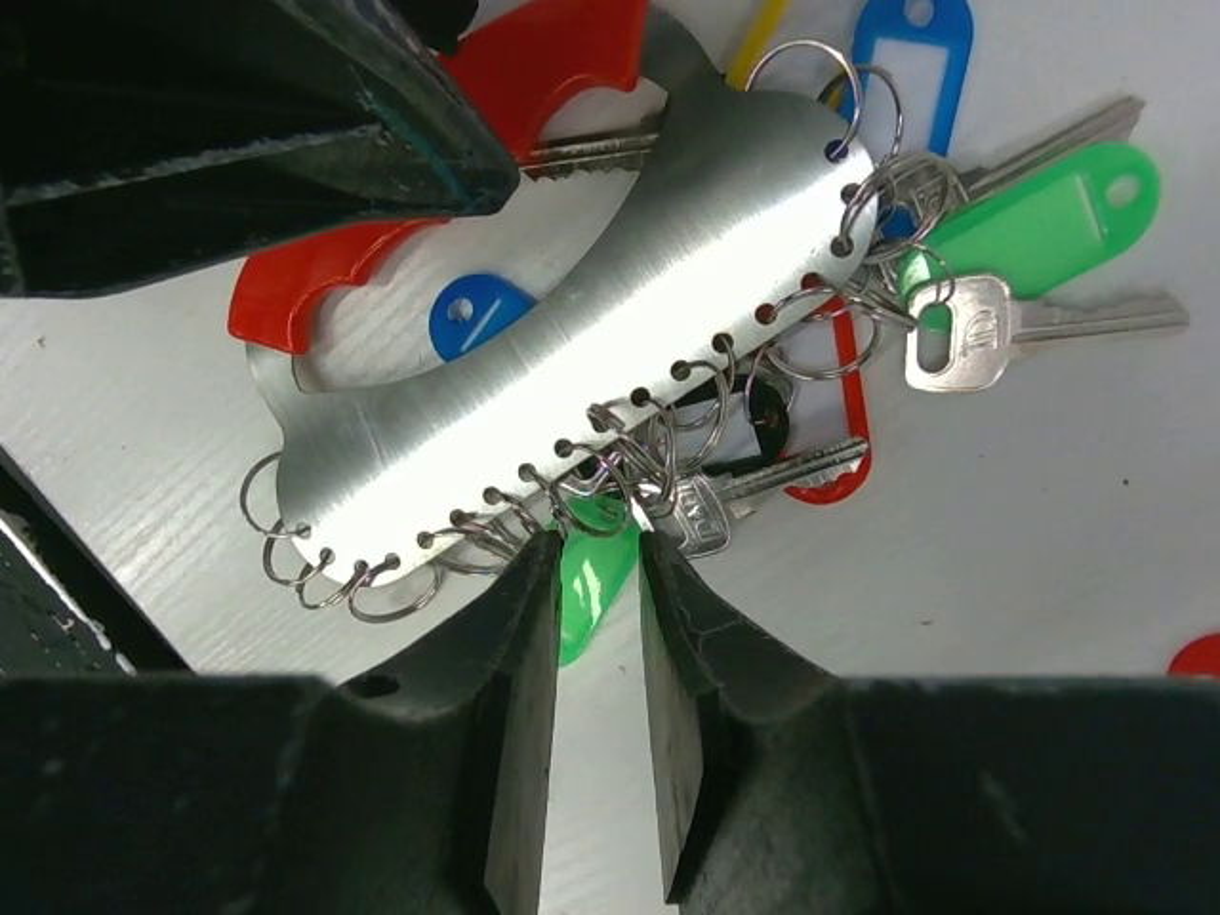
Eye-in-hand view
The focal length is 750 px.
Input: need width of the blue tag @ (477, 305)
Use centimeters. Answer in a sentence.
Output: From the image, the width of the blue tag @ (477, 305) is estimated at 1.5 centimetres.
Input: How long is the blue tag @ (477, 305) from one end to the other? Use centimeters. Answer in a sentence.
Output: Judging from the image, the blue tag @ (477, 305) is about 2.2 centimetres long.
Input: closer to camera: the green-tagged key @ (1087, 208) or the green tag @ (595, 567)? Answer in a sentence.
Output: Measured from the camera, the closer of the green-tagged key @ (1087, 208) and the green tag @ (595, 567) is the green-tagged key.
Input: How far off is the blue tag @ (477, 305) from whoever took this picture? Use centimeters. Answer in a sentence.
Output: The depth of the blue tag @ (477, 305) is 16.5 centimetres.
